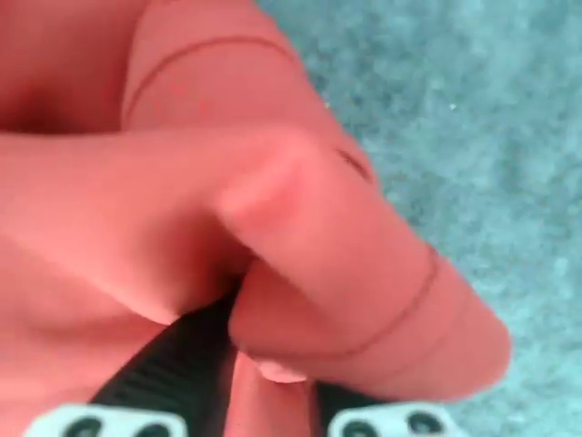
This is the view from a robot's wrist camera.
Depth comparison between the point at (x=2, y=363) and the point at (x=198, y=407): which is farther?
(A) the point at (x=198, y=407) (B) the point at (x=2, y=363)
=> B
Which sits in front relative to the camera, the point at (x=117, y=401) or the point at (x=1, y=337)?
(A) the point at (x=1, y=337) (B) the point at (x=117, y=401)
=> B
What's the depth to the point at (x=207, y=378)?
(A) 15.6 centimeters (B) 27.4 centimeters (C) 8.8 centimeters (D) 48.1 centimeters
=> C
